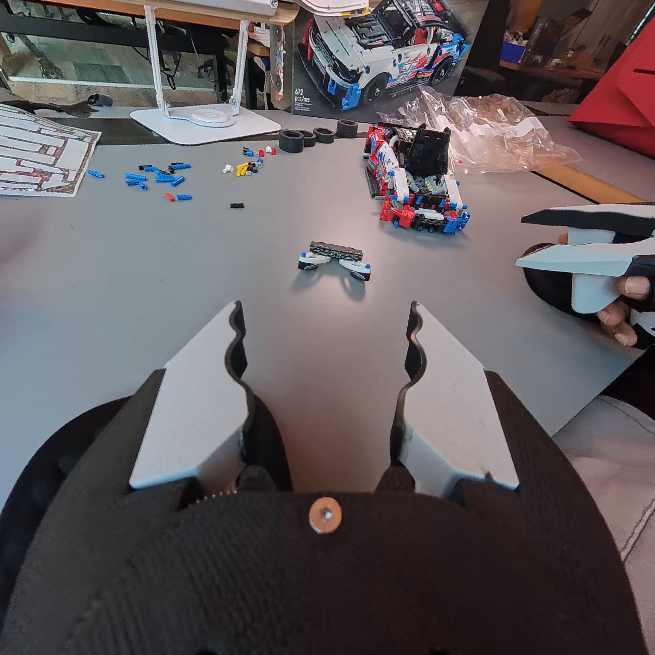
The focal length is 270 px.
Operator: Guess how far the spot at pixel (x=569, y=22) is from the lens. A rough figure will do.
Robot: 234 cm
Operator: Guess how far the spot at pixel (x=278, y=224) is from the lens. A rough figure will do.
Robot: 33 cm
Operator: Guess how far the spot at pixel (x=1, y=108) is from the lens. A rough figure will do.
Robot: 36 cm
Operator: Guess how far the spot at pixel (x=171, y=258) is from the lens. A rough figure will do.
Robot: 26 cm
